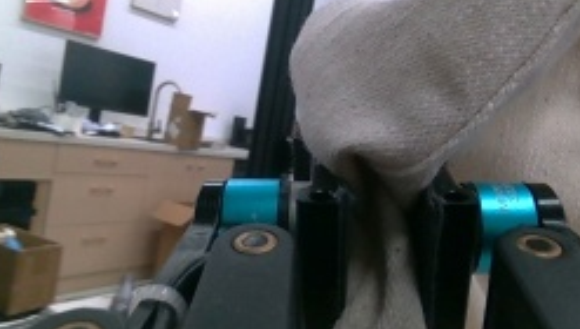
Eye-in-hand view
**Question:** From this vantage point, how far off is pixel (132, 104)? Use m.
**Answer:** Around 3.47 m.

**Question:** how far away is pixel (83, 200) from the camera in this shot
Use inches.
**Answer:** Somewhere near 111 in.

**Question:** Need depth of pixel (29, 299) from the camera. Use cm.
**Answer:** Approximately 147 cm.

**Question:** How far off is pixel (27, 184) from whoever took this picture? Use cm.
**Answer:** About 254 cm from the camera.

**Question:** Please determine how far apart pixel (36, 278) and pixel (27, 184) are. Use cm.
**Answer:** About 123 cm.

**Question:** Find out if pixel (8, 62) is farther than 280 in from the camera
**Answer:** no

